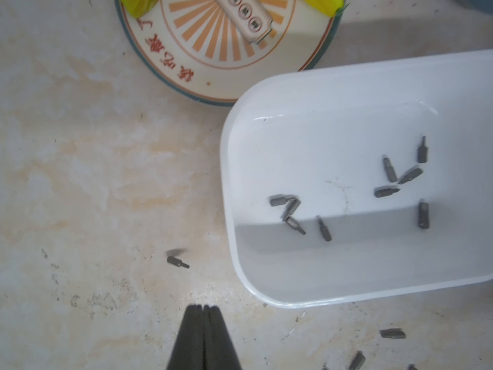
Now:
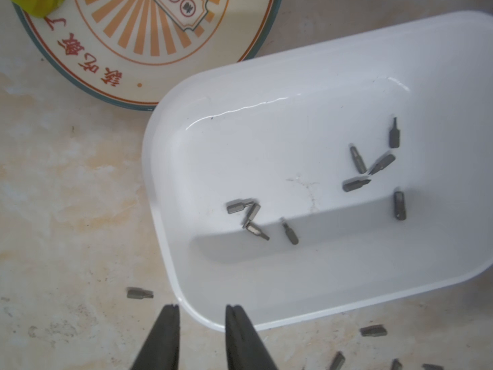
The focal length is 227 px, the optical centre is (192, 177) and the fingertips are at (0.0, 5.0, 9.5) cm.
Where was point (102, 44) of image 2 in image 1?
[179, 46]
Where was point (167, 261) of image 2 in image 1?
[231, 240]
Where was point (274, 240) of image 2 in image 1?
[309, 235]
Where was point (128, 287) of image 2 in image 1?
[170, 266]
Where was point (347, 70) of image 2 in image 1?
[387, 90]
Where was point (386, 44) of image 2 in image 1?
[422, 71]
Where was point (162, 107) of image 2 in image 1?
[241, 102]
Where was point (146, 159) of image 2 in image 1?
[224, 147]
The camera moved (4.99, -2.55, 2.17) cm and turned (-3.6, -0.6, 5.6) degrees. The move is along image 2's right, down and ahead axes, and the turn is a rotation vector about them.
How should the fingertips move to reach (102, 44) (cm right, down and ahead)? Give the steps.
Same point in image 1: (179, 46)
Lens distortion: small
With the camera's turn undone = (179, 46) rotated by (3.6, 0.6, -5.6) degrees = (167, 28)
Parallax in x = 167 − 102 = 65 px
Pixels from centre = 167 − 192 = -25 px
Depth = (focal length × move right − pixels from centre × move ahead) / parallax = (227 × 4.99 − (-25) × 2.17) / 65 = (1132.73 − (-54.25)) / 65 = 1186.98 / 65 = 18.3 cm
Right of the camera ≈ -7.2 cm
Down from the camera ≈ -10.1 cm
From the fingertips = (right, down, depth) − fingertips = (-7.2, -10.1, 18.3) − (0.0, 5.0, 9.5) = (-7.2, -15.1, 8.8) cm
Between the fingers? no
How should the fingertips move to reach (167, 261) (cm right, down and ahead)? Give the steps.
Same point in image 1: (231, 240)
Lens distortion: small
With the camera's turn undone = (231, 240) rotated by (3.6, 0.6, -5.6) degrees = (238, 221)
Parallax in x = 238 − 167 = 71 px
Pixels from centre = 238 − 192 = 46 px
Depth = (focal length × move right − pixels from centre × move ahead) / parallax = (227 × 4.99 − 46 × 2.17) / 71 = (1132.73 − 99.82) / 71 = 1032.91 / 71 = 14.5 cm
Right of the camera ≈ -1.6 cm
Down from the camera ≈ 5.0 cm
From the fingertips = (right, down, depth) − fingertips = (-1.6, 5.0, 14.5) − (0.0, 5.0, 9.5) = (-1.6, 0.0, 5.0) cm
Between the fingers? no
